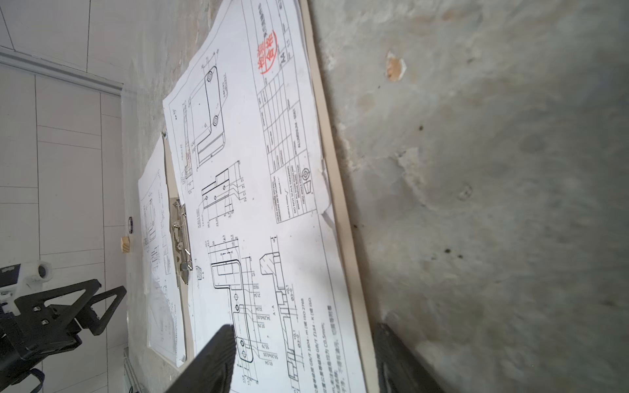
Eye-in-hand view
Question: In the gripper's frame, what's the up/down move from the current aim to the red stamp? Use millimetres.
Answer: 112 up

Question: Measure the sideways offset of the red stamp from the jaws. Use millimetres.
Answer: 23 left

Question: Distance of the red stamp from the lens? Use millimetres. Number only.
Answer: 150

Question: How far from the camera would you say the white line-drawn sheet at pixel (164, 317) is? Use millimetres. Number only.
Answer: 338

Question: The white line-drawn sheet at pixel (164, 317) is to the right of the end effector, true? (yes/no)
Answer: No.

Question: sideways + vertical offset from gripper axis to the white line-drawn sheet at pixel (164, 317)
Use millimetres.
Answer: 210 left, 202 down

